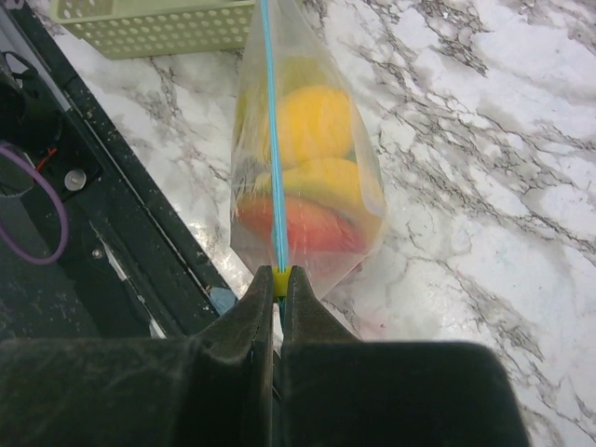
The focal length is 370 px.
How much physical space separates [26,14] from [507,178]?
699 mm

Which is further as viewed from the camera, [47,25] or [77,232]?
[47,25]

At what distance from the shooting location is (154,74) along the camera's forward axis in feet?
1.566

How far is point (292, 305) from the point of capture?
10.0cm

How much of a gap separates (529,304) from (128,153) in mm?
493

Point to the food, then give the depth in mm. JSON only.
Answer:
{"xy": [312, 121], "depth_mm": 262}

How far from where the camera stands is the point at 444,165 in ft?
1.316

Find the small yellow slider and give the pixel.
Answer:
(280, 280)

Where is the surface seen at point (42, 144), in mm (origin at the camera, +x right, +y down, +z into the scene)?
(-327, -102, 457)

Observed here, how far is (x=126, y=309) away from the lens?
0.425 m

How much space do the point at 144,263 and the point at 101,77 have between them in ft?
0.869

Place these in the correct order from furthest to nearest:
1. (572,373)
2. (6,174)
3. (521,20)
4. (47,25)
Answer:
(47,25) > (6,174) > (521,20) > (572,373)

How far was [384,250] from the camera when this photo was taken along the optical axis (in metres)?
0.395

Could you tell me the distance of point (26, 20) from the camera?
0.537 m

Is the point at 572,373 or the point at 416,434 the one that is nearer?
the point at 416,434

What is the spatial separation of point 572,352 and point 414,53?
36.0cm

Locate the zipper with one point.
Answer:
(274,140)

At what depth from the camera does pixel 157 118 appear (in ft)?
1.527

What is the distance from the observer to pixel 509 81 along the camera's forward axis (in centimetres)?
40.6

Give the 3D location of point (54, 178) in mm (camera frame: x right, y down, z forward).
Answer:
(-315, -60, 464)
